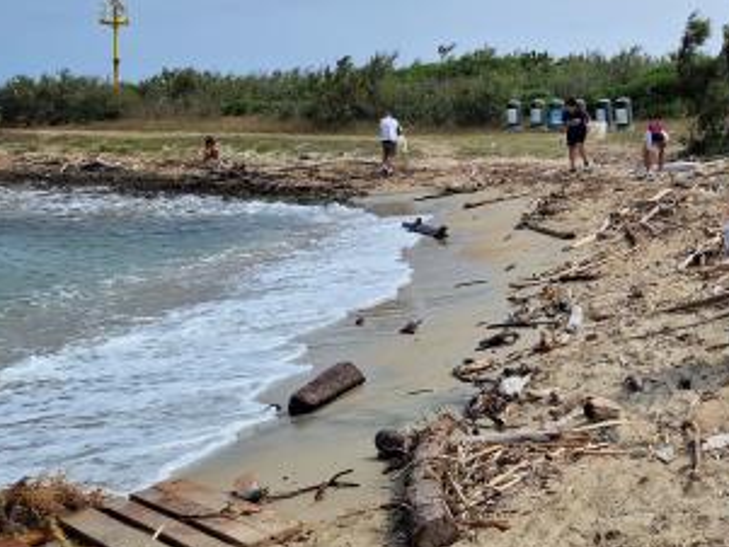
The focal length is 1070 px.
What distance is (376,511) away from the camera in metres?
6.03

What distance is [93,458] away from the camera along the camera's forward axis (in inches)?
306

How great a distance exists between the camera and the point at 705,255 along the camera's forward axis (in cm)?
1073

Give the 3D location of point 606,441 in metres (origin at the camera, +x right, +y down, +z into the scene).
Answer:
(1.39, 0.97, 6.16)

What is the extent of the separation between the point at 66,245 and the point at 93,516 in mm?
14658

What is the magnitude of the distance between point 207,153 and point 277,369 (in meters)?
23.3

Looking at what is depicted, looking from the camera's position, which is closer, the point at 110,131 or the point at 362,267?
the point at 362,267

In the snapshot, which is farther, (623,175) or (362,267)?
(623,175)

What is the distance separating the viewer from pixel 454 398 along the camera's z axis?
322 inches

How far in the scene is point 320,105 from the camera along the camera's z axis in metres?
44.2

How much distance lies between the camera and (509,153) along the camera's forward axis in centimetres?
2980

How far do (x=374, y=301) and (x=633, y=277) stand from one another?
10.8ft

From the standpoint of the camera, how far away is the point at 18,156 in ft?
127

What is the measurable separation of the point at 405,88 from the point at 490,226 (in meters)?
25.0

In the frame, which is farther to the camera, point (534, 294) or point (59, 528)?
point (534, 294)

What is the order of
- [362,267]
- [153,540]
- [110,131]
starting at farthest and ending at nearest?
[110,131]
[362,267]
[153,540]

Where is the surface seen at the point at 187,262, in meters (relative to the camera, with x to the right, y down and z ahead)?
(-2.75, -0.21, 17.66)

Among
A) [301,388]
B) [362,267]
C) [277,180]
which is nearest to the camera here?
[301,388]

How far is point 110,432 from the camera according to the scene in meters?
8.39

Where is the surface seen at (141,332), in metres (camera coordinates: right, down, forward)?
(-2.34, 0.60, 12.11)

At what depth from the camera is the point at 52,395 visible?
9.60 meters

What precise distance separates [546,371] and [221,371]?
3.28 metres

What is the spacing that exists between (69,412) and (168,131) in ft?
122
